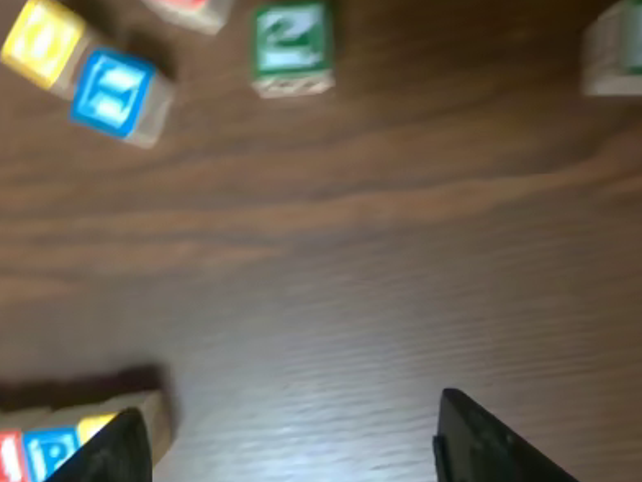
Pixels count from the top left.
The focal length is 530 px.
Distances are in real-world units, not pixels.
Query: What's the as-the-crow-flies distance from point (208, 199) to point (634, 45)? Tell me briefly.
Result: approx 0.183 meters
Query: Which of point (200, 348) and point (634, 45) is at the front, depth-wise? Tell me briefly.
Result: Point (634, 45), I think.
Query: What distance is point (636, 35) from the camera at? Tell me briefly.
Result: 0.206 meters, roughly.
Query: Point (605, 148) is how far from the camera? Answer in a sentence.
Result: I'd estimate 0.238 meters.
